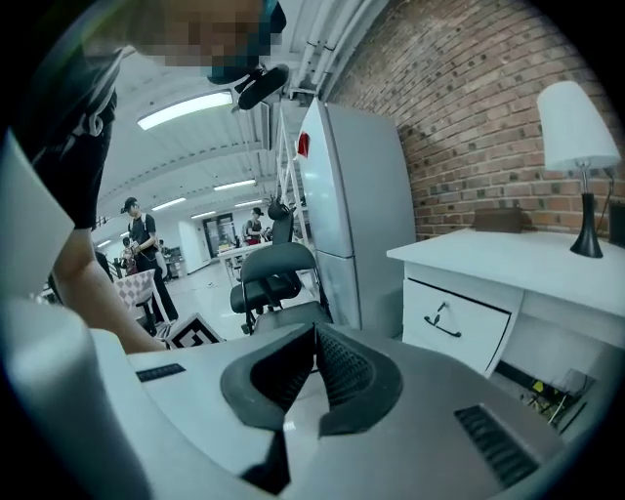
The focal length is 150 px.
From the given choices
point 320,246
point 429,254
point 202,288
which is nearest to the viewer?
point 429,254

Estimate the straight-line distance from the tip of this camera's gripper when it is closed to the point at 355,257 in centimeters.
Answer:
64.1

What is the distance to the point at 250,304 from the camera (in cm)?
93.5

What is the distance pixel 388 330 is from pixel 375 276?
0.440 m

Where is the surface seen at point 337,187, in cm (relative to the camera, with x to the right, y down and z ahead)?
(10.5, -29.3, 64.2)

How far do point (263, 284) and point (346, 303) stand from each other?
54.3 cm

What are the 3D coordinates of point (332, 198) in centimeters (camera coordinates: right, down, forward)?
(8.7, -25.6, 68.5)

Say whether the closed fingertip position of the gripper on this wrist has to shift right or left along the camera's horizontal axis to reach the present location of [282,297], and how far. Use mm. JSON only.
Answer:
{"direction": "left", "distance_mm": 234}

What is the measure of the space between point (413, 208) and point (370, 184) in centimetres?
43.1

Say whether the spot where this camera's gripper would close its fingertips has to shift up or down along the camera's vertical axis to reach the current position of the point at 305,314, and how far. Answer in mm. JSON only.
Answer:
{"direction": "down", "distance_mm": 289}

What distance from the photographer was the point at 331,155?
2.016ft

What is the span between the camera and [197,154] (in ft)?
7.587

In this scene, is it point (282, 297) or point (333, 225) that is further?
point (282, 297)

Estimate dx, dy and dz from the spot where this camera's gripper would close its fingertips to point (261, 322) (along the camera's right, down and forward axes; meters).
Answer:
(-0.284, 0.336, 0.626)

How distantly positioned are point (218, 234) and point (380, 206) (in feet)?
15.595

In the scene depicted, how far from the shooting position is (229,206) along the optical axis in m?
4.072

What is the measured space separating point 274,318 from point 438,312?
0.740 metres

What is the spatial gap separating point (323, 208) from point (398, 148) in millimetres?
629

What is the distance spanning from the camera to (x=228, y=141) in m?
2.314

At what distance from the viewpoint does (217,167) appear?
3.122 m

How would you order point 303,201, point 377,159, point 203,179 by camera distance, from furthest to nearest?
point 203,179, point 303,201, point 377,159

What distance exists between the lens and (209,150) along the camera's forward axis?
2376 millimetres

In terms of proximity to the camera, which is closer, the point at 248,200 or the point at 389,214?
the point at 389,214

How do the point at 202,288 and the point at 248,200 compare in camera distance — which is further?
the point at 248,200

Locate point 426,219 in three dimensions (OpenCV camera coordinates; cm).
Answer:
(72.1, -20.9, 80.7)

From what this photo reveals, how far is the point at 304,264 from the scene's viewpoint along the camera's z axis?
0.875 meters

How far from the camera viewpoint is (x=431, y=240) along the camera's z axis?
1.540ft
